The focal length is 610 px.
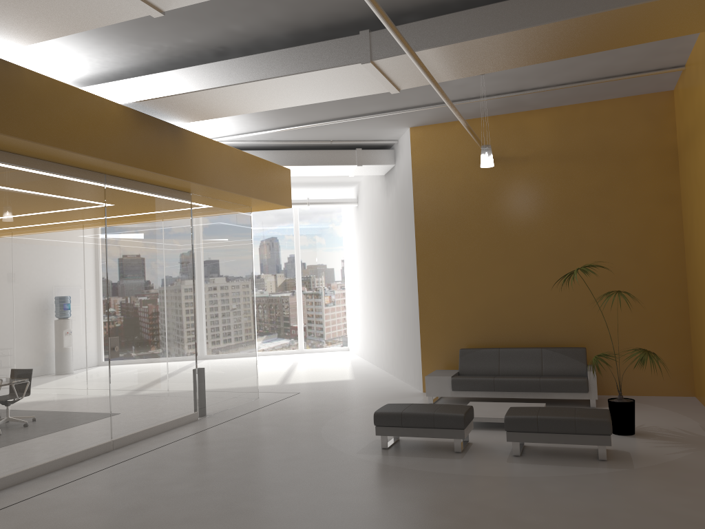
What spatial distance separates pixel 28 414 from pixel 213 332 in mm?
3354

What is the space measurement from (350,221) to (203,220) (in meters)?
8.15

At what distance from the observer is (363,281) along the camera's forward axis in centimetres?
1535

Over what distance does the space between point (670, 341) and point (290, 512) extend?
21.8 feet

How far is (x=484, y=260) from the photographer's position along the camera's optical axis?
9.94 m

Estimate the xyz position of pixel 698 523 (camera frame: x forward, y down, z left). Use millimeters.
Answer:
(4278, 1816, -2424)

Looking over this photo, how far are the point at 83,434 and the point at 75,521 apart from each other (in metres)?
2.09

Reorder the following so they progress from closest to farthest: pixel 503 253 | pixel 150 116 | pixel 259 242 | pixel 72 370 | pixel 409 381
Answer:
pixel 72 370 < pixel 150 116 < pixel 503 253 < pixel 409 381 < pixel 259 242

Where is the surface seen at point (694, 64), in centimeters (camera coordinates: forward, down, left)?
(740, -242, -414)

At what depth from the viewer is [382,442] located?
6.69 metres

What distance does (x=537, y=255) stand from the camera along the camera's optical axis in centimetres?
965

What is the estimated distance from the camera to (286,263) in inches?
711

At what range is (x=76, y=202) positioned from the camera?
22.6ft

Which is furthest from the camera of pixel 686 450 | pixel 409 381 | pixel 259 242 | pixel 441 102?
pixel 259 242

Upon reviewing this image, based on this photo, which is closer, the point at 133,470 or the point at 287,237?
the point at 133,470

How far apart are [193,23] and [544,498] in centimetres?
548

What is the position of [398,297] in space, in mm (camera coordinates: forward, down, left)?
(11691, 639, -890)

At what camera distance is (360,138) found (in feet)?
36.3

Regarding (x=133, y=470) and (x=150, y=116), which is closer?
(x=133, y=470)

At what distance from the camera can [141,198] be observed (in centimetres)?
794

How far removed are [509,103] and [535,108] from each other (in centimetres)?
59

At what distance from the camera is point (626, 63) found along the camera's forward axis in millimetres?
7820

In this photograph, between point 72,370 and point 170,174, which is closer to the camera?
point 72,370
